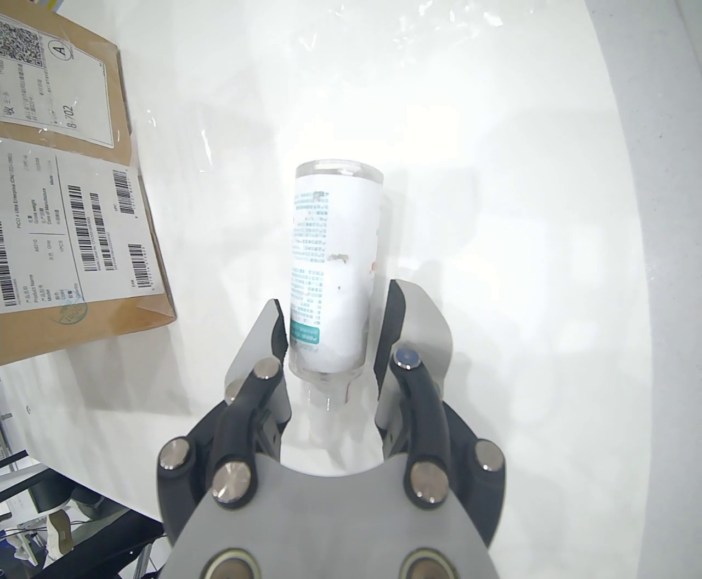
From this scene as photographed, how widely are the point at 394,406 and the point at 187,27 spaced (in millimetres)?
260

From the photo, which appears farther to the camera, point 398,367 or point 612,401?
point 612,401

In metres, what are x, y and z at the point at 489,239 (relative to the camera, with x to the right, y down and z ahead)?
(0.064, -0.023, 0.117)

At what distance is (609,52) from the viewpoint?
0.294ft

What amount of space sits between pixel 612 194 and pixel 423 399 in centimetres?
11.3

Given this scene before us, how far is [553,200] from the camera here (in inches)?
4.14

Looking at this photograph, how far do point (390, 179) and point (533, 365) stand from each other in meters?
0.11

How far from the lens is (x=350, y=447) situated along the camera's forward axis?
0.17 meters

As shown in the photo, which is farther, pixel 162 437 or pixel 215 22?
pixel 162 437

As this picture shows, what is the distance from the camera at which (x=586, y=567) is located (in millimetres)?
119

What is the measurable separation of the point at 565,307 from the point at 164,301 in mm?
254

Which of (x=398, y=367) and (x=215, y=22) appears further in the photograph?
(x=215, y=22)

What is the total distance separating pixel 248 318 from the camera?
7.11 inches

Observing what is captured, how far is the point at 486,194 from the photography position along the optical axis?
0.12 meters

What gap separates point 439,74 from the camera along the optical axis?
11.4cm

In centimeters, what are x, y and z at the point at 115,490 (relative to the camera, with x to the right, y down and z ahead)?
(-29.6, 25.5, 31.8)

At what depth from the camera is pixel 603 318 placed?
10.4 centimetres
